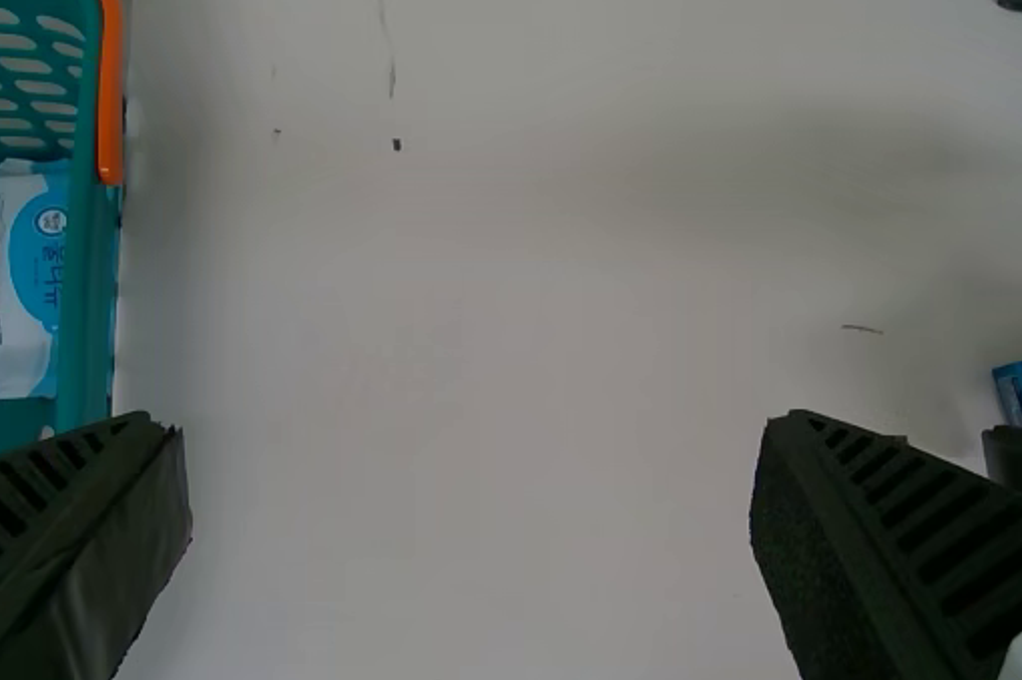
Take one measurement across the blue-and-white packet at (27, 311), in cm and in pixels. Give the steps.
Actual size ≈ 14.1 cm
Opposite edges: (27, 161), (27, 396)
Size in pixels = 396 - 161 = 235 px
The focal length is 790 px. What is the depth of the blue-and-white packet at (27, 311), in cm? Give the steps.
Distance = focal length × actual size / size in pixels = 790 × 14.1 / 235 = 47.4 cm
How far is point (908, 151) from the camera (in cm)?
43.2
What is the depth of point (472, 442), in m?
0.368
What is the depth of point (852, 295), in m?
0.411
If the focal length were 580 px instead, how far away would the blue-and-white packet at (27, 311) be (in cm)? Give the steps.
Distance = focal length × actual size / size in pixels = 580 × 14.1 / 235 = 34.8 cm
